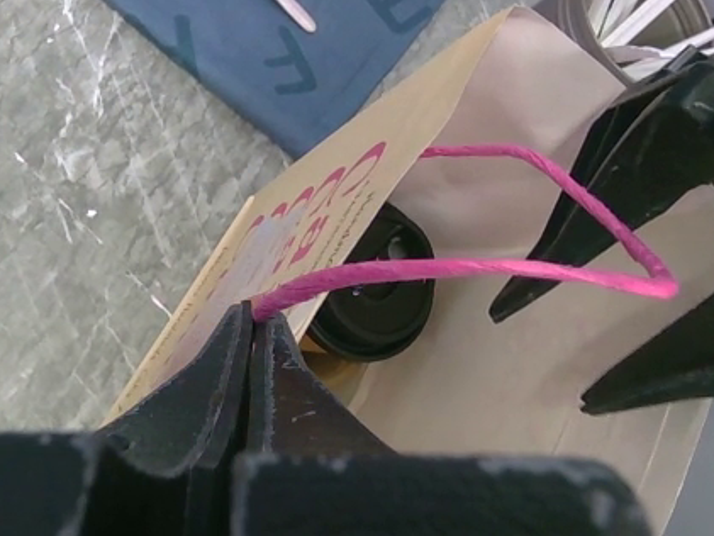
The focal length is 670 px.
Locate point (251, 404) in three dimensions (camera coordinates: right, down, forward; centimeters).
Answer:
(-1.5, 1.9, 9.2)

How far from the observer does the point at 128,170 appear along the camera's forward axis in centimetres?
42.1

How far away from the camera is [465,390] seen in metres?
0.328

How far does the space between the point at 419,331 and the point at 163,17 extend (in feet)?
0.905

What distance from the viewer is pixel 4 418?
36.5cm

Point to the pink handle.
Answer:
(492,267)

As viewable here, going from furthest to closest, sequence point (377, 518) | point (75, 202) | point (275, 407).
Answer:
point (75, 202)
point (275, 407)
point (377, 518)

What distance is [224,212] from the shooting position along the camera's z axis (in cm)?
44.4

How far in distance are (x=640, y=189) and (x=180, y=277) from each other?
314 millimetres

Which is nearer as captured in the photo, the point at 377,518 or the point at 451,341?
the point at 377,518

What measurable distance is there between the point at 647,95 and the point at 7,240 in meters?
0.352

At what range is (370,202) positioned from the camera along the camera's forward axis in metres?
0.187

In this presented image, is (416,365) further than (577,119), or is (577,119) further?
(416,365)

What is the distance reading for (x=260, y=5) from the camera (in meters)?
0.479

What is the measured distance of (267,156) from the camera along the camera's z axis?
465mm

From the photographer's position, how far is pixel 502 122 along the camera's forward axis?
0.258 m

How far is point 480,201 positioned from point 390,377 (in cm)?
12.1

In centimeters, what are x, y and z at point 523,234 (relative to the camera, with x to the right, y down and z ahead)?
(7.7, -1.6, 32.2)
